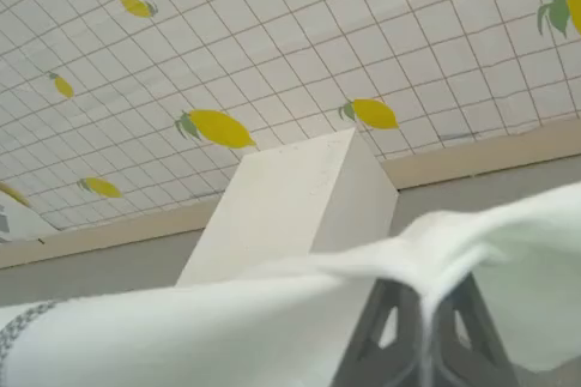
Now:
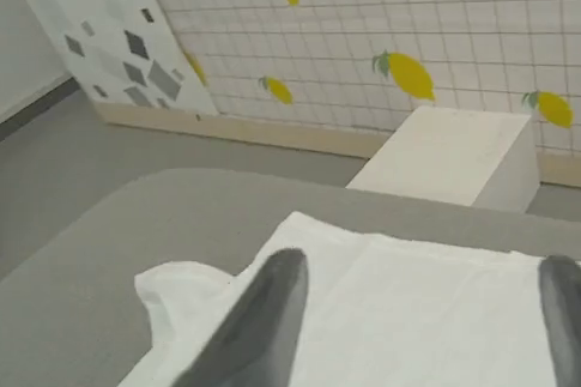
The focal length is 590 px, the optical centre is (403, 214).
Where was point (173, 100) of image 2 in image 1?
[6, 232]
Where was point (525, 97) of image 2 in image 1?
[341, 112]
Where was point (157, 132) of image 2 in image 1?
[11, 270]
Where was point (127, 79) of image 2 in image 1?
out of view
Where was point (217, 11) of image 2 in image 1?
[2, 129]
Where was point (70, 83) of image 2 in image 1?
out of view
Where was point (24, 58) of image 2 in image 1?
out of view
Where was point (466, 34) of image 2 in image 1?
[252, 67]
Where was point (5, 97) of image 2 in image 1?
out of view
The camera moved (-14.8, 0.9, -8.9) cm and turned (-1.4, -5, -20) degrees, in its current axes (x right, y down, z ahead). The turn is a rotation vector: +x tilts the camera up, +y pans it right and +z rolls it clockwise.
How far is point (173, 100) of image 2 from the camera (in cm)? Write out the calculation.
In image 1: (6, 232)
Lens distortion: too large to triangulate
Estimated depth ≈ 142.9 cm
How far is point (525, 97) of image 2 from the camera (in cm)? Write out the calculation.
In image 1: (341, 112)
Lens distortion: small
With the camera's turn undone = (341, 112) rotated by (1.4, 5, 20) degrees = (433, 91)
Disparity in x = 433 - 525 = -92 px
Pixels from centre = 433 - 403 = 30 px
Depth = (focal length * move right - pixels from centre * move ahead) / disparity = (590 * (-14.8) - 30 * (-8.9)) / (-92) = (-8732 - (-267)) / (-92) = -8465 / (-92) = 92.0 cm
